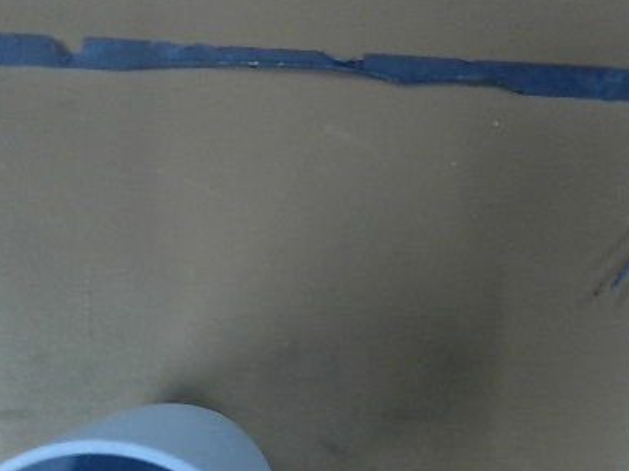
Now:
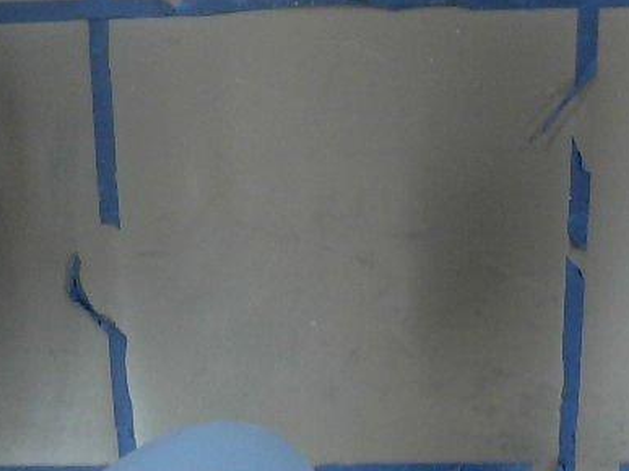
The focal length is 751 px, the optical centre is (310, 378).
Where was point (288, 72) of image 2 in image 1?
[238, 164]
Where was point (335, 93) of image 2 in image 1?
[306, 200]
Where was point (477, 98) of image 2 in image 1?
[518, 224]
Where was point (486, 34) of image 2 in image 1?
[539, 133]
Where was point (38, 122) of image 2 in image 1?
out of view
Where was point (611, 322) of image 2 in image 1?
out of view
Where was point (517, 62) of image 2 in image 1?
[582, 177]
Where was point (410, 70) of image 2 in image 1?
[421, 176]
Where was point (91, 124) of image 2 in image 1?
out of view
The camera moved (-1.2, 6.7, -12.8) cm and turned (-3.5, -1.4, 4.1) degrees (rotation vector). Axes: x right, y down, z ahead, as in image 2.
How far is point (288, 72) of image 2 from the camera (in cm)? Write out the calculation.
Same point in image 1: (238, 164)
Lens distortion: small
Without the rotation = (238, 164) rotated by (3.5, 1.4, -4.1) degrees = (238, 119)
Shift in x = 238 - 288 = -50 px
Pixels from centre = 238 - 310 = -72 px
Depth = (focal length * move right - pixels from centre * move ahead) / shift = (751 * (-1.2) - (-72) * (-12.8)) / (-50) = (-901.2 - 921.6) / (-50) = -1822.8 / (-50) = 36.5 cm
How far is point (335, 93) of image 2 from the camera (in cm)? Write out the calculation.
Same point in image 1: (306, 200)
Lens distortion: small
Without the rotation = (306, 200) rotated by (3.5, 1.4, -4.1) degrees = (310, 151)
Shift in y = 151 - 93 = 58 px
Pixels from centre = 151 - 378 = -227 px
Depth = (focal length * move down - pixels from centre * move ahead) / shift = (751 * 6.7 - (-227) * (-12.8)) / 58 = (5031.7 - 2905.6) / 58 = 2126.1 / 58 = 36.7 cm
